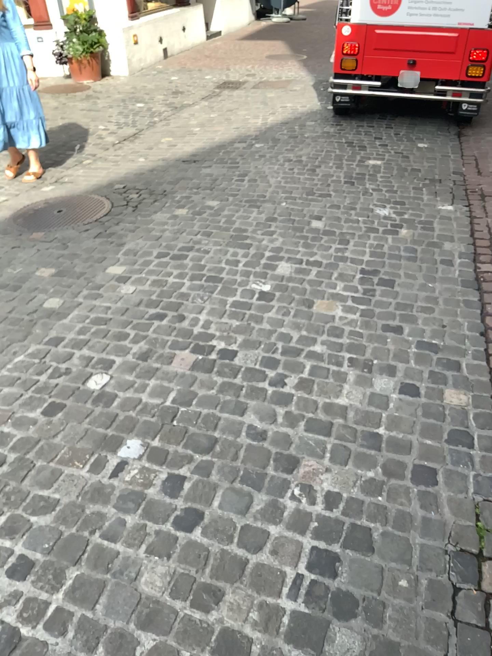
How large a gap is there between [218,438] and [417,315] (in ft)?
4.18

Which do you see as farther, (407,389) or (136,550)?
(407,389)

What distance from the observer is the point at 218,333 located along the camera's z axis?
260cm

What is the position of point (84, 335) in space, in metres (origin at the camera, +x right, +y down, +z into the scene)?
(-0.76, 0.07, 2.61)

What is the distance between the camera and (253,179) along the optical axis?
14.4 feet

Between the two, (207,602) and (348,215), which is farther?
(348,215)

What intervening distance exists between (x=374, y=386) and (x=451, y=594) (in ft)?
2.91

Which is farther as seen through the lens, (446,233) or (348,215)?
(348,215)

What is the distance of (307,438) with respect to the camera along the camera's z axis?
2.03 meters

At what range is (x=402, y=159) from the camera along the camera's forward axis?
482 cm

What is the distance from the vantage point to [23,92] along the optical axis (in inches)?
175

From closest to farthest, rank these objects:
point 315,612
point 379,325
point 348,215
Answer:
point 315,612
point 379,325
point 348,215

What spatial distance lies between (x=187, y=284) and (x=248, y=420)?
111cm

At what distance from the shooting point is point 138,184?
444 centimetres

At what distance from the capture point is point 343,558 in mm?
1611

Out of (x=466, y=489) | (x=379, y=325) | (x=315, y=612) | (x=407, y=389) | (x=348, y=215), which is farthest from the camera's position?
(x=348, y=215)

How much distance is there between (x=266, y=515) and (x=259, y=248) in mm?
1920

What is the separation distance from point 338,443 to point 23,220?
2997 millimetres

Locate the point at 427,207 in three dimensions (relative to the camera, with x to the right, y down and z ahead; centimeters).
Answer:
(130, -80, 390)

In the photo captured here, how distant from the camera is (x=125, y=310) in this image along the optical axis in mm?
2789

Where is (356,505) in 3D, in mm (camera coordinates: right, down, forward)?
(359, 593, 1773)

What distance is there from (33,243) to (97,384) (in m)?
1.70

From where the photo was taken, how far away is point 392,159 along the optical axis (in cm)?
482
